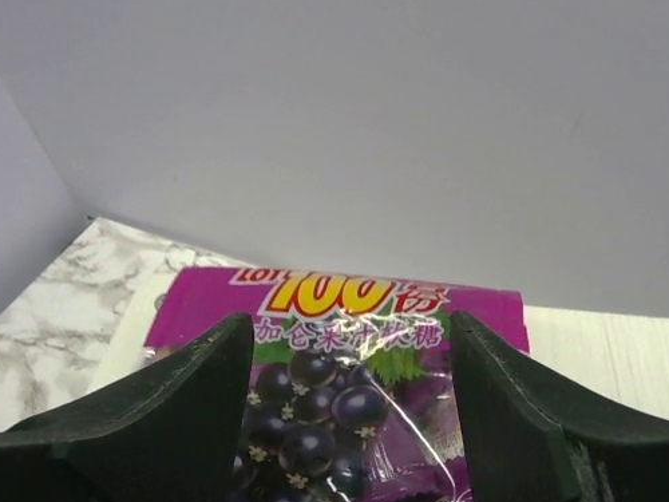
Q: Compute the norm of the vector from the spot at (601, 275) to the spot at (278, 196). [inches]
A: 14.0 in
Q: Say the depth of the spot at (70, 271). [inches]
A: 29.8 in
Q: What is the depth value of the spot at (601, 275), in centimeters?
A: 49.2 cm
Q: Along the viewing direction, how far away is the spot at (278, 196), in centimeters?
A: 61.2 cm
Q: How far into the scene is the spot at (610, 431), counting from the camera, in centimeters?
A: 6.3 cm
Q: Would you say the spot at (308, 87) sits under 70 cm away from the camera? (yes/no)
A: yes
